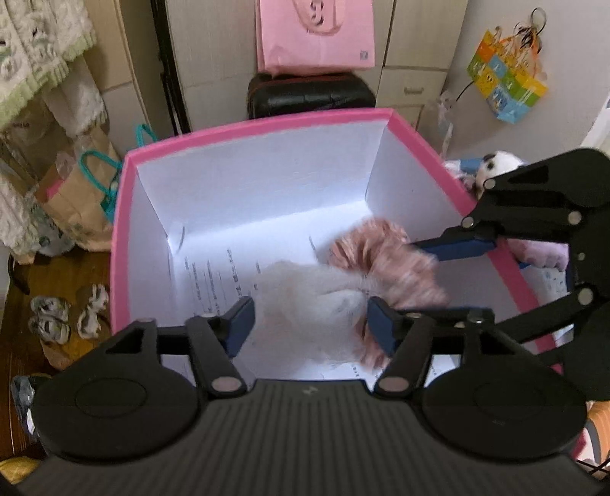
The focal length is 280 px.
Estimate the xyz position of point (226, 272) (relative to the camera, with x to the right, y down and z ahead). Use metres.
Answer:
(-0.070, 0.031, 0.237)

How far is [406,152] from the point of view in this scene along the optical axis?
201 mm

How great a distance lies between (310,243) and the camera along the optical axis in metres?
0.260

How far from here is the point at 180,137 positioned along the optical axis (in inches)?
6.92

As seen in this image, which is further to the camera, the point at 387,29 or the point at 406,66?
the point at 406,66

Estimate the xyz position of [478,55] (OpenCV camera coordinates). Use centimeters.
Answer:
(58.5, -61.9, 69.5)

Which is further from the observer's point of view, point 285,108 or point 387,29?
point 387,29

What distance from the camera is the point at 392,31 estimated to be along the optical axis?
0.768 meters

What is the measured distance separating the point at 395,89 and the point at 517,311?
108.9 centimetres

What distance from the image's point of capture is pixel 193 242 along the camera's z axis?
248 millimetres

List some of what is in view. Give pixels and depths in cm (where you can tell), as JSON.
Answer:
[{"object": "white mesh cloth", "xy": [305, 301]}, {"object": "printed paper", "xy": [214, 275], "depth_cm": 23.5}, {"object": "pink box", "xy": [244, 131], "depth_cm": 19.1}]

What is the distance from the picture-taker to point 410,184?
0.689 feet

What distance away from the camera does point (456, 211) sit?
17.1 centimetres

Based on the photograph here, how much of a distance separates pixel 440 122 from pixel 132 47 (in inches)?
47.84

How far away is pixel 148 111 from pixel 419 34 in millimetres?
1037

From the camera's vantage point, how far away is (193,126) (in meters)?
0.857

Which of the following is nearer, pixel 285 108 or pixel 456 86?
pixel 285 108

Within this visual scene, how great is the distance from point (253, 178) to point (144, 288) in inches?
4.91
